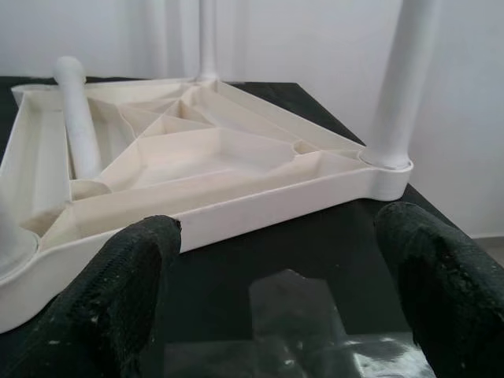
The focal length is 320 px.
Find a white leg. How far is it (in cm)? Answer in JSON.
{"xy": [386, 151], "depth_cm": 27.7}
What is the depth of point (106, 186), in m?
0.246
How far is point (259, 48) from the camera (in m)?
0.786
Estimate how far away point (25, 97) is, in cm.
38.0
